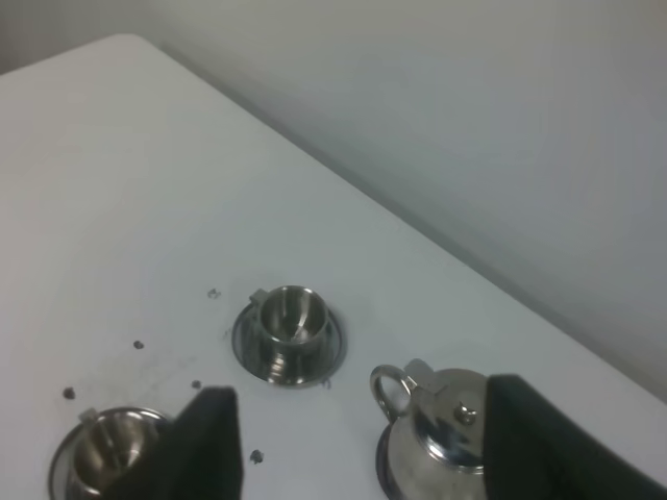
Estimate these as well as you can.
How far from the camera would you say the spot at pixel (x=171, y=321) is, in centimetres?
54.4 cm
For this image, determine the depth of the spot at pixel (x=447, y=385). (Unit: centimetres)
42.1 cm
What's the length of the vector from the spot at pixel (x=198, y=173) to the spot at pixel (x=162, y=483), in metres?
0.611 m
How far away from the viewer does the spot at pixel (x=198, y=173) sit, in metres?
0.671 m
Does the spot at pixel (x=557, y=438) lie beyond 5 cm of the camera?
Yes
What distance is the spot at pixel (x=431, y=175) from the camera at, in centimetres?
65.1 cm
